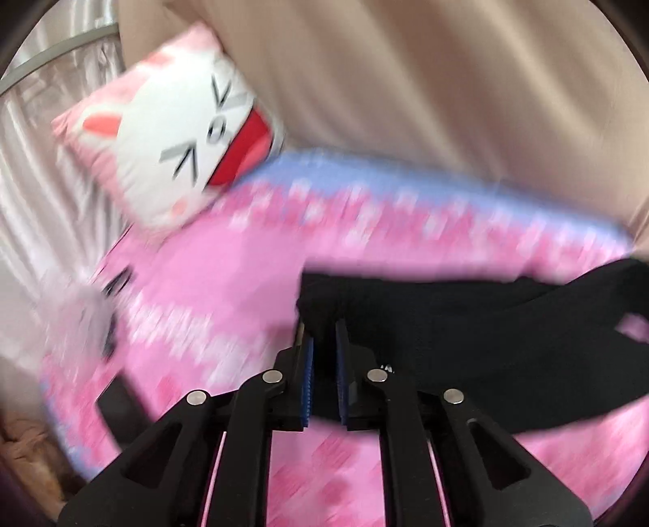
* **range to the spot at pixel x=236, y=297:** 0.30 m
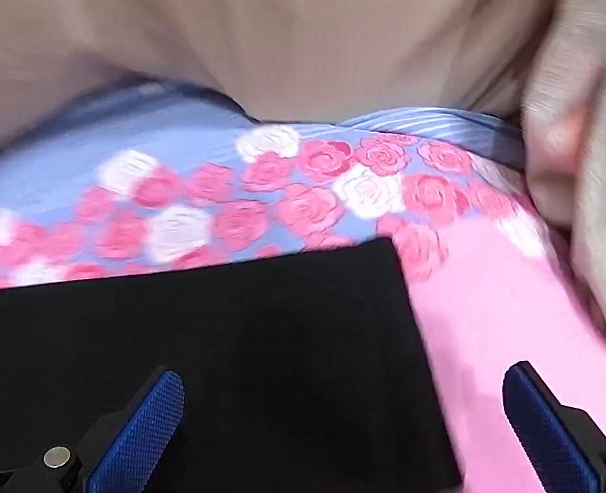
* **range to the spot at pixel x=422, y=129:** 0.23 m
